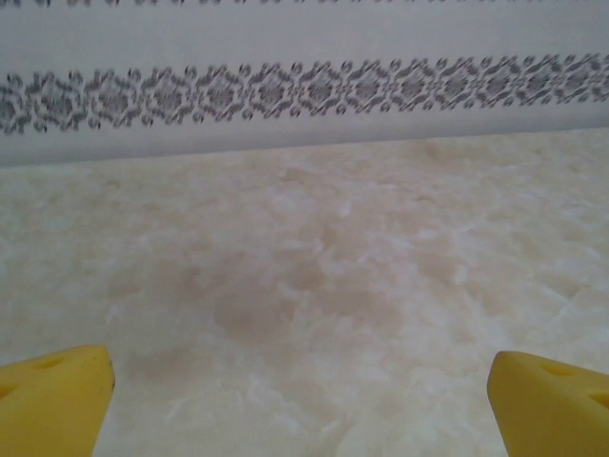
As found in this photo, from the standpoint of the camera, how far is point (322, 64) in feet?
1.42

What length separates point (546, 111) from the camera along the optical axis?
53.7cm

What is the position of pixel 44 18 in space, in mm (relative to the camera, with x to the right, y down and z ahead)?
(-243, -204, 355)

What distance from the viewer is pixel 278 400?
0.951 ft

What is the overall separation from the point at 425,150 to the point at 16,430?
0.51 m

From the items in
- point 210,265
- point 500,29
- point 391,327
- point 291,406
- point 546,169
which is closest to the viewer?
point 291,406

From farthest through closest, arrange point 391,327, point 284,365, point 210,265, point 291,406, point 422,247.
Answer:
point 422,247
point 210,265
point 391,327
point 284,365
point 291,406

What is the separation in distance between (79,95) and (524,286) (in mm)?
513

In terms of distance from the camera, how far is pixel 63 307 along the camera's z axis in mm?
333

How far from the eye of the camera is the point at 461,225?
0.42 meters

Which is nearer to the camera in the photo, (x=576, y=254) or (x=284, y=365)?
(x=284, y=365)

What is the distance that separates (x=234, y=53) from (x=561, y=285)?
0.42 meters

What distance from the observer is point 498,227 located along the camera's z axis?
41.8 cm

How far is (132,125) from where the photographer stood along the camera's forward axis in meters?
0.45

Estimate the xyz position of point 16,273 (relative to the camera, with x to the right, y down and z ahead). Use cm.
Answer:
(-26.9, 4.0, 35.4)

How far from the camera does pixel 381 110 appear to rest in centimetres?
49.1

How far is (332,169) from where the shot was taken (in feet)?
1.53

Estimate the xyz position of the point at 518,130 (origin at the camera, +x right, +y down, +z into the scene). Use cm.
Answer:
(32.8, -15.0, 55.2)

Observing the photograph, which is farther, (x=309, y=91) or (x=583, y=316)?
(x=309, y=91)

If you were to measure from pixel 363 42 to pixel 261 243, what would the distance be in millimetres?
255

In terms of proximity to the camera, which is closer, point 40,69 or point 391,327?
point 391,327

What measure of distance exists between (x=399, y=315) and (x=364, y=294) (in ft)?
0.12

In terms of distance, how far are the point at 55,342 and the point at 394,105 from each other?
0.46 metres
